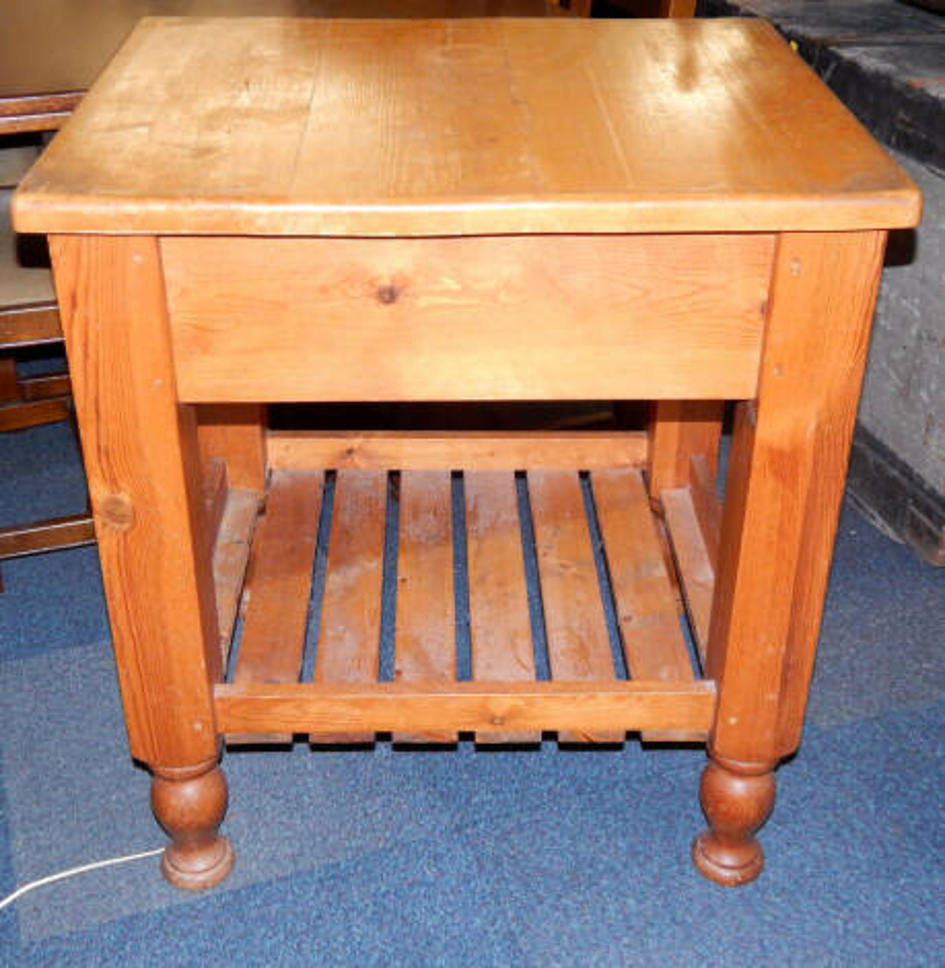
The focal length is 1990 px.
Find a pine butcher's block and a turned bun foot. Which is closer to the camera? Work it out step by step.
Pine butcher's block: at (466, 303), depth ≈ 156.6 cm
Turned bun foot: at (733, 820), depth ≈ 183.9 cm
Depths: 156.6 < 183.9
Answer: pine butcher's block
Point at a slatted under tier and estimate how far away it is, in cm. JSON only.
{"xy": [451, 592], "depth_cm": 208.5}
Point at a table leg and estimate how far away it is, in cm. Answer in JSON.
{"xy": [149, 534], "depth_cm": 166.4}
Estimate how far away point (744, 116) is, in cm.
167.6
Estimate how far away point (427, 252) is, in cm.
154.8
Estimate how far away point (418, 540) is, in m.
2.163
